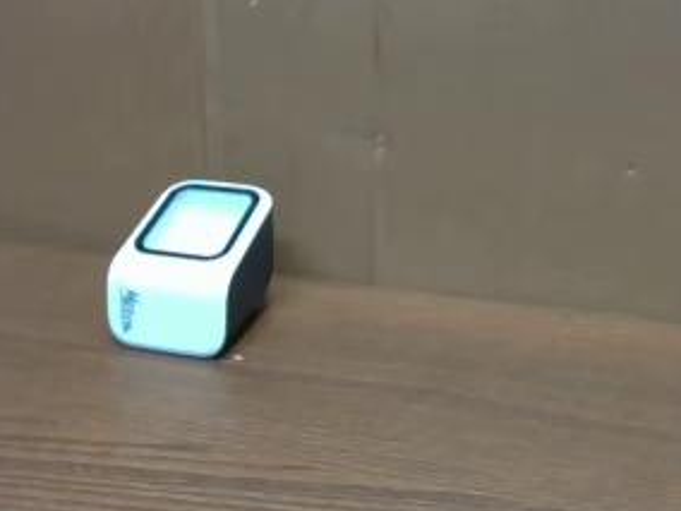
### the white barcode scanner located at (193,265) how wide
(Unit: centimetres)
11.4 cm

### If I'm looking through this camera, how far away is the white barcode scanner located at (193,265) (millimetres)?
522 mm

